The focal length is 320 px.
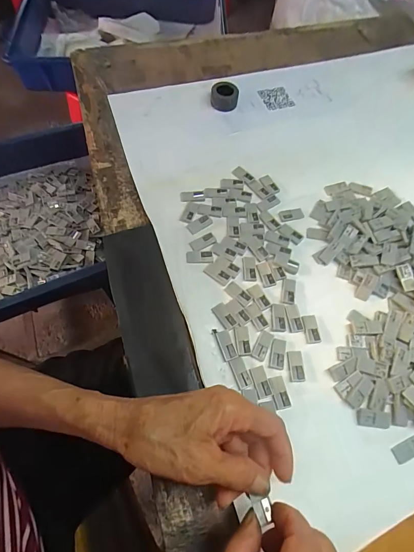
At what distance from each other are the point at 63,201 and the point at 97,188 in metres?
0.200

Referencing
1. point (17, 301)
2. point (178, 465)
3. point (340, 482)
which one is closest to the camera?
point (178, 465)

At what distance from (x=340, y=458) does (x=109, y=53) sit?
1.917 ft

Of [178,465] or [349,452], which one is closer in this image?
[178,465]

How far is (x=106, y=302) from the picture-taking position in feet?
3.402

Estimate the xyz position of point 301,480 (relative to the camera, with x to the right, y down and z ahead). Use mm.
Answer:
(78, 167, 268)

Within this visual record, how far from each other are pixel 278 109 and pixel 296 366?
357 mm

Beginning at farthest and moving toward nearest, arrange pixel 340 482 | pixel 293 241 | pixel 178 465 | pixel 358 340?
pixel 293 241 > pixel 358 340 > pixel 340 482 > pixel 178 465

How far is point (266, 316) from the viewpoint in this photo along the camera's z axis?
32.2 centimetres

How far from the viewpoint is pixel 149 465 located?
0.198m

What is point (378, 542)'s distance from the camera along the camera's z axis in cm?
25.4

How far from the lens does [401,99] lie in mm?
464

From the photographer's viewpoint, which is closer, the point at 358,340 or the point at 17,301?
the point at 358,340

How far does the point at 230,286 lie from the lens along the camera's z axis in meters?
0.337

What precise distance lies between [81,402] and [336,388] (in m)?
0.218

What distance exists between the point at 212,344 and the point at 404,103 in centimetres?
45.5

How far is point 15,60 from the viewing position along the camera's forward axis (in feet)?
2.187

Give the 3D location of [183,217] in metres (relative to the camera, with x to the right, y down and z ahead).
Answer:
(-0.026, -0.067, 0.367)

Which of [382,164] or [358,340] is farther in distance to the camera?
[382,164]

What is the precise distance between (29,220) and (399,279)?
1.766 feet

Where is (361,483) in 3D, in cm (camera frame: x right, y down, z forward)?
(12.9, 17.2, 27.0)

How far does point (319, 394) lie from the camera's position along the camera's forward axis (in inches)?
11.63

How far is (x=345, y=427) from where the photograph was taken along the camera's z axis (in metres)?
0.285
